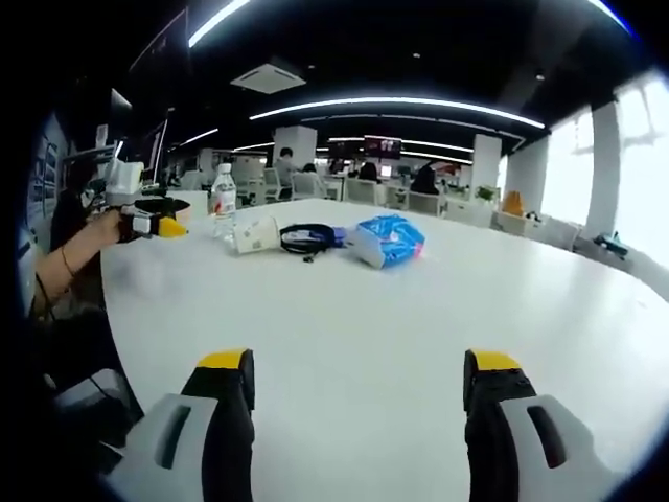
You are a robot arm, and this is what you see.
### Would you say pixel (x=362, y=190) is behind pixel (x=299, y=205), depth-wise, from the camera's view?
yes

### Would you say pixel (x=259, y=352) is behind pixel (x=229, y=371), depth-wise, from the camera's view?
yes

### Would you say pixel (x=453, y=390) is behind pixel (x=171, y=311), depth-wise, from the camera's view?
no

